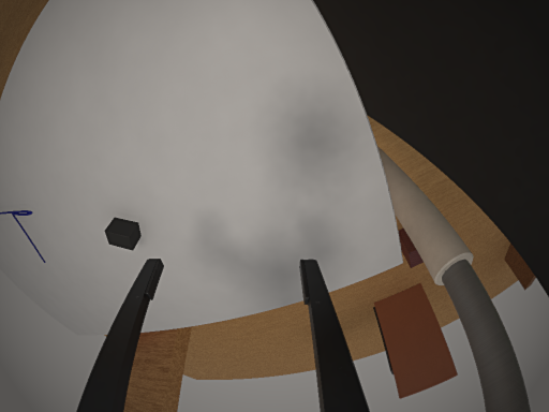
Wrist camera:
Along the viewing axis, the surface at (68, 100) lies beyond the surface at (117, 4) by 5 cm.
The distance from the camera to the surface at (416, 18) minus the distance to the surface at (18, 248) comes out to -10 cm.
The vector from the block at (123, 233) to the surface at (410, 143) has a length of 67 cm.
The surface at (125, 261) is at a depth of 32 cm.
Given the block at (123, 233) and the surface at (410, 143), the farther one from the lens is the surface at (410, 143).
